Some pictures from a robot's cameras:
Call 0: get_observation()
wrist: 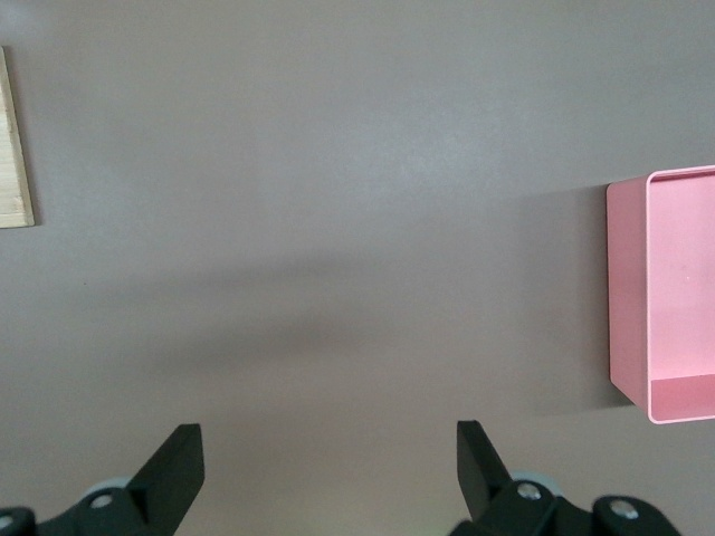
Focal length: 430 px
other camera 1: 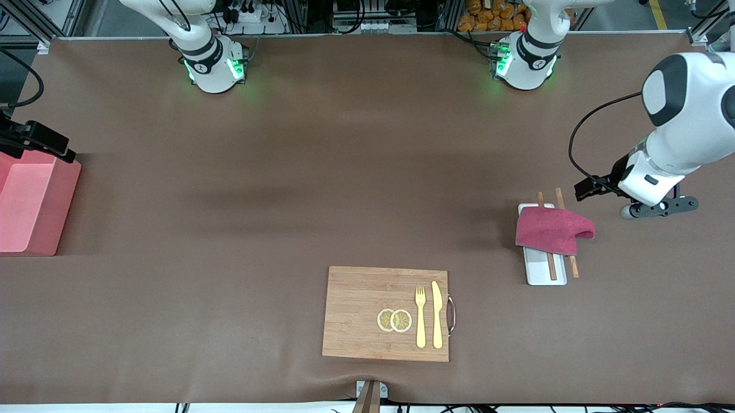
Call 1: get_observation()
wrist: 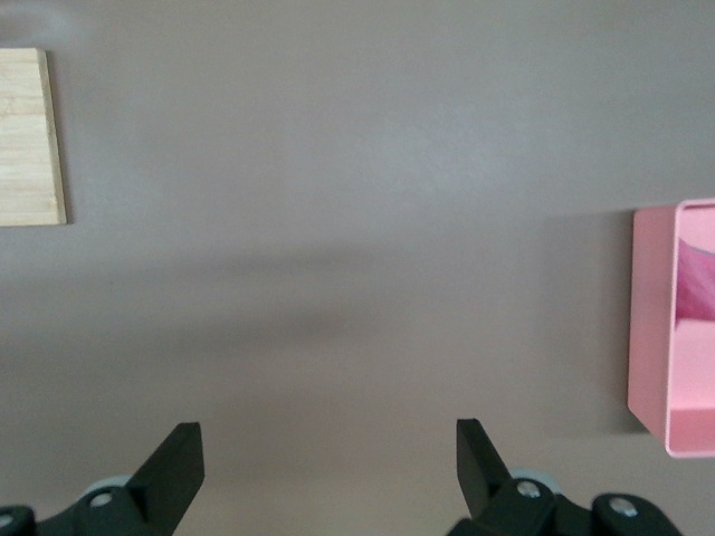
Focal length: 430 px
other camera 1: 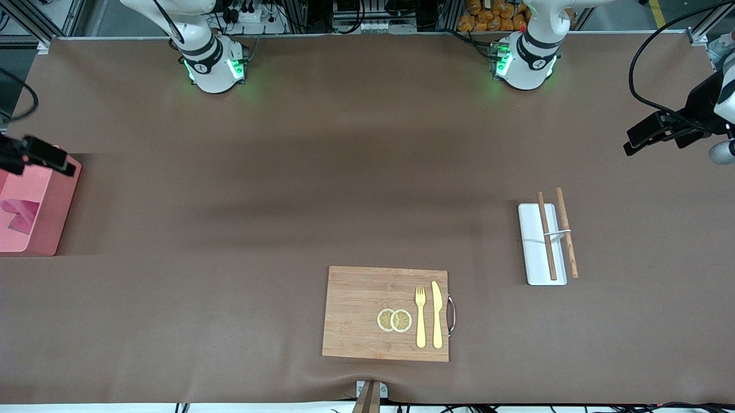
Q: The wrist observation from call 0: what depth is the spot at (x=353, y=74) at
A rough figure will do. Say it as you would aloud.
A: twenty-three inches
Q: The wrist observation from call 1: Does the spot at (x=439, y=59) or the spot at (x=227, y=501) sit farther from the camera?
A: the spot at (x=227, y=501)
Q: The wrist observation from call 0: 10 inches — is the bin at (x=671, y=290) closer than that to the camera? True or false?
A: false
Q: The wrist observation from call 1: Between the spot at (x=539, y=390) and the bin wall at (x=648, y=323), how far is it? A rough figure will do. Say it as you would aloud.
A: seven inches
